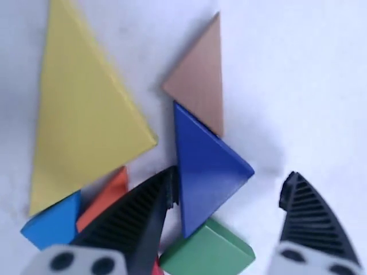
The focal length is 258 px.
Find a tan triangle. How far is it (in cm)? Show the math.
Position in the image: (201, 80)
Opposite edges: (166, 76), (221, 74)
Apparent span = sqrt((221 - 166)^2 + (76 - 74)^2) = 55 px
True span: about 2.1 cm
Distance from the camera = focal length * true span / apparent span = 258 * 2.1 / 55 = 9.9 cm
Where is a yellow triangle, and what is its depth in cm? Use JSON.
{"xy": [81, 120], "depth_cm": 10.1}
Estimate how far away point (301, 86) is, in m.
0.10
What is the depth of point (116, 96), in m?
0.10
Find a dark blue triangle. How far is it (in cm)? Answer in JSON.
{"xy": [203, 166], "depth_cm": 10.7}
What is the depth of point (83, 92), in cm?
9.8
